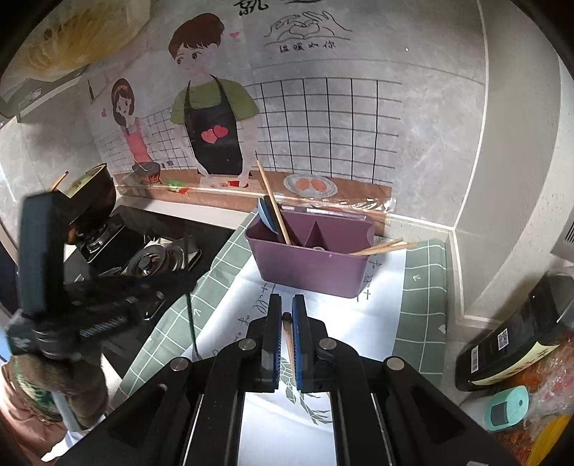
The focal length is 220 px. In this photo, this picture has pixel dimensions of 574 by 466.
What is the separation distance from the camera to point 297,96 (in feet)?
1.050

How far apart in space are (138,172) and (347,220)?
2.623ft

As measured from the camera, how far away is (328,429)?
20.2cm

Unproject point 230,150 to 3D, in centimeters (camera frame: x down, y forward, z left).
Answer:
(-21.3, 46.2, 12.6)

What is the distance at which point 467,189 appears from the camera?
285 millimetres

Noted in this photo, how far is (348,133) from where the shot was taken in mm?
334

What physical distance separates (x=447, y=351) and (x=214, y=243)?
1.663 feet

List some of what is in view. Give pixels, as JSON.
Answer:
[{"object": "wooden chopstick", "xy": [288, 333]}]

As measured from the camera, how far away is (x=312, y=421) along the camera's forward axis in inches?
8.47

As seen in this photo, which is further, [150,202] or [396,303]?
[150,202]

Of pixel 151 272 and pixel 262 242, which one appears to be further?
pixel 151 272

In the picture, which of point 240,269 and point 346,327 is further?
point 240,269

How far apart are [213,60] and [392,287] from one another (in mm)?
553

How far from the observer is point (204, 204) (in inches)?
24.32

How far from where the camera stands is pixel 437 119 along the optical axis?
0.242 meters

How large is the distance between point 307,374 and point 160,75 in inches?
25.21

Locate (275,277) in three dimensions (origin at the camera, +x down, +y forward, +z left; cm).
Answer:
(6.0, 38.0, 1.9)

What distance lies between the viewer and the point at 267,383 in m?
0.067
